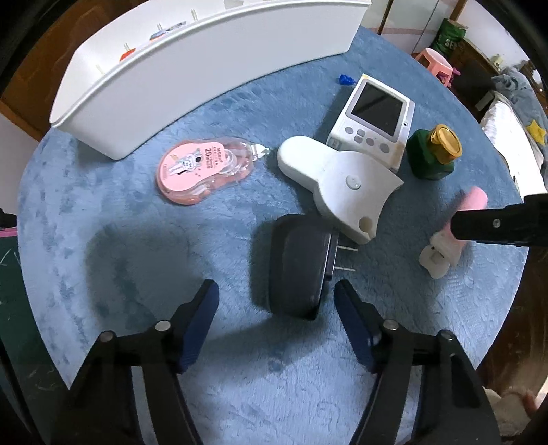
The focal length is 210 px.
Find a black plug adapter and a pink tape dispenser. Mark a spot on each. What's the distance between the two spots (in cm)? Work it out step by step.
Black plug adapter: pixel (303, 251), depth ≈ 10.8 cm
Pink tape dispenser: pixel (192, 169), depth ≈ 12.5 cm
Offset in the image plane ≈ 8.4 cm
Depth offset = 12.5 − 10.8 = 1.7 cm
Straight-line distance = √(offset in the image plane² + depth offset²) = √(8.4² + 1.7²) = 8.6 cm
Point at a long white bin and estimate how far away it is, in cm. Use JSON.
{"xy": [119, 121], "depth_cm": 10.7}
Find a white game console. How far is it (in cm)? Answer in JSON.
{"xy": [373, 124], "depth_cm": 12.6}
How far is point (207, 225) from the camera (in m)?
0.13
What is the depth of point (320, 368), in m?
0.12
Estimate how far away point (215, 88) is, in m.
0.14
